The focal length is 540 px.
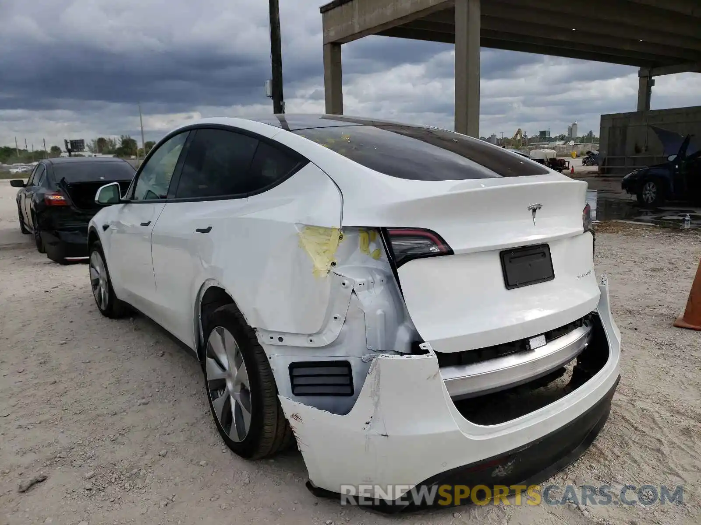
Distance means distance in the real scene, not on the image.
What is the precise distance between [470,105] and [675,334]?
8.86m

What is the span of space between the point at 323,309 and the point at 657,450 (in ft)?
6.22

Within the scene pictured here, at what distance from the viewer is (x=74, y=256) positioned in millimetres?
7738

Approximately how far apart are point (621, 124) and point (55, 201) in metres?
22.5

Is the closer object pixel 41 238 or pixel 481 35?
pixel 41 238

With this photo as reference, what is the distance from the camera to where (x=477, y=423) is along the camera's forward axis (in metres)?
2.41

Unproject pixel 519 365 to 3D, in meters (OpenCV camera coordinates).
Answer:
(0.67, 0.41, 2.16)

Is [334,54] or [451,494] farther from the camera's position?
[334,54]

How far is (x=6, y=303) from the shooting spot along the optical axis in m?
5.79

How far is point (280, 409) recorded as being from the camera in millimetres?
2373

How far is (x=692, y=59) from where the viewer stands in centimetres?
2467

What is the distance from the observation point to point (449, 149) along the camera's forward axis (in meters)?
2.72

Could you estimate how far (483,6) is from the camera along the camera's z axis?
520 inches

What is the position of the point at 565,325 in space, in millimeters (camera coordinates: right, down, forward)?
(953, 279, 2393)

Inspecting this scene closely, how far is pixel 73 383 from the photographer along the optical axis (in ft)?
12.1

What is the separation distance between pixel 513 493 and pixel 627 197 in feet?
51.4

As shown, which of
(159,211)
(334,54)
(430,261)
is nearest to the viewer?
(430,261)

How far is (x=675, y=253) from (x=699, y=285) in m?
3.60

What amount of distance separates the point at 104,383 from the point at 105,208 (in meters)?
1.77

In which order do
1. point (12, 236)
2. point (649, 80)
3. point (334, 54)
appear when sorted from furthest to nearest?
1. point (649, 80)
2. point (334, 54)
3. point (12, 236)

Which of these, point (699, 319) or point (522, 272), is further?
point (699, 319)

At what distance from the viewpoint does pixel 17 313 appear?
5.39 m

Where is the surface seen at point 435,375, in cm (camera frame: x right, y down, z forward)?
(30, 39, 188)
